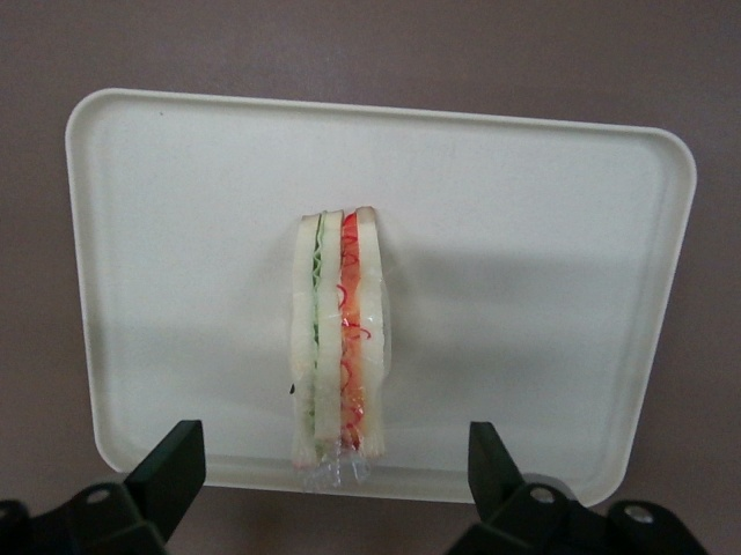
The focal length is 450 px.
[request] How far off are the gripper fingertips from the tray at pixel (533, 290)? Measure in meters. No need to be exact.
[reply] 0.18
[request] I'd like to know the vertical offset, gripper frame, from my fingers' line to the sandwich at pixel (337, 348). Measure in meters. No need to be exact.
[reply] 0.01 up
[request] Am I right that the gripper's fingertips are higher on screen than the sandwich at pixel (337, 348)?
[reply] no
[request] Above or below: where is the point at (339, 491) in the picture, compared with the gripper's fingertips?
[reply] below
